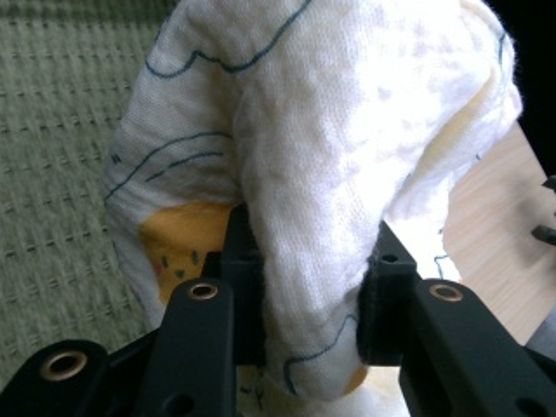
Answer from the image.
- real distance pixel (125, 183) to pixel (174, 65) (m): 0.04
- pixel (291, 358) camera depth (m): 0.08
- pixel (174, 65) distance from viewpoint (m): 0.09
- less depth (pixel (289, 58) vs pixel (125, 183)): pixel (289, 58)
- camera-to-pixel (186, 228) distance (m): 0.10
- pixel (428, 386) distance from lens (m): 0.07
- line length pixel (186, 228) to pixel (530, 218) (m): 0.61
